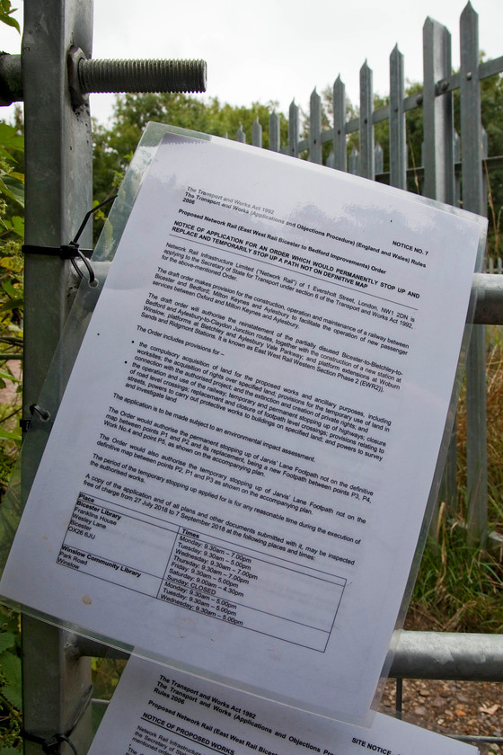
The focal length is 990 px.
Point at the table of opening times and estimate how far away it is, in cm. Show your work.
Position in the image: (200, 572)
Opposite edges: (68, 526), (335, 615)
Size in pixels = √((335 - 68)² + (615 - 526)²) = 281 px
Real size ≈ 16.0 cm
Depth = focal length · real size / size in pixels = 990 · 16.0 / 281 = 56.4 cm
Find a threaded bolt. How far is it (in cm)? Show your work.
Position in the image: (133, 75)
Opposite edges: (68, 75), (205, 76)
Size in pixels = √((205 - 68)² + (76 - 75)²) = 137 px
Real size ≈ 8.2 cm
Depth = focal length · real size / size in pixels = 990 · 8.2 / 137 = 59.3 cm
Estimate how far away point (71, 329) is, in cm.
58.7
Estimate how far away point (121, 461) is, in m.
0.572
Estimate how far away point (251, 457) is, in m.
0.568
